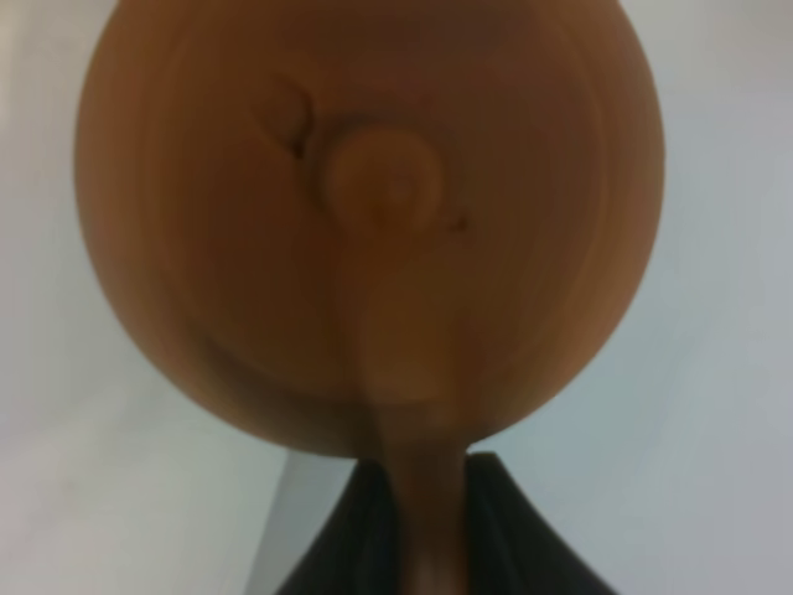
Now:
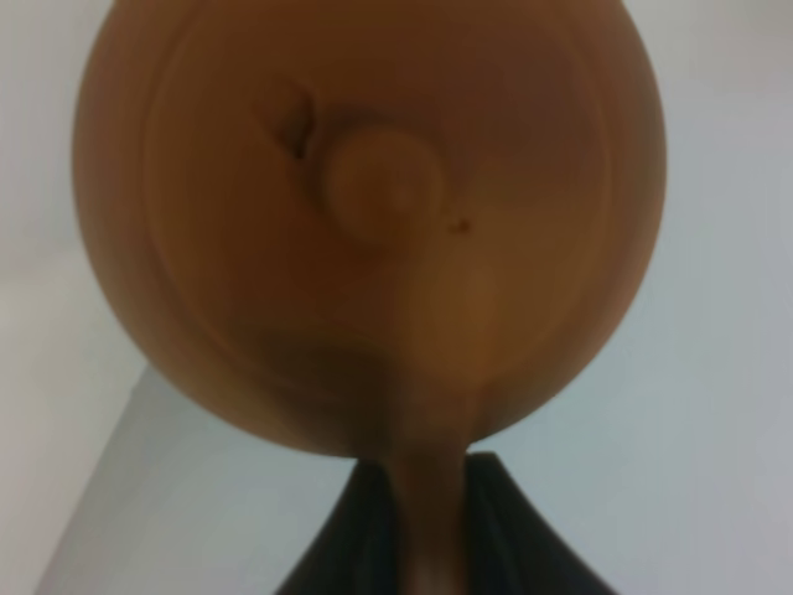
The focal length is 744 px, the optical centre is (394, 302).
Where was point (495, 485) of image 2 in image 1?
on the gripper
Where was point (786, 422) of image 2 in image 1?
out of view
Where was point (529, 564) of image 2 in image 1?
on the gripper
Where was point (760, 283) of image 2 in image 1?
out of view
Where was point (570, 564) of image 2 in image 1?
on the gripper
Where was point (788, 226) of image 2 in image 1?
out of view
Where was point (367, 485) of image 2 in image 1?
on the gripper
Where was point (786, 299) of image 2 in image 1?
out of view
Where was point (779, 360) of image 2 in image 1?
out of view
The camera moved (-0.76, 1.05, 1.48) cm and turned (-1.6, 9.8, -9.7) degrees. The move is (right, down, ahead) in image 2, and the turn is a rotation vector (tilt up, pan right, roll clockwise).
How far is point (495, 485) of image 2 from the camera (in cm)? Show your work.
Same point in image 1: it moves with the camera, so can't triangulate
Depth by eye ≈ 10.2 cm
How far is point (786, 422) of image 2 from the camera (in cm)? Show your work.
Same point in image 1: out of view, so can't triangulate
Depth by eye ≈ 24.4 cm
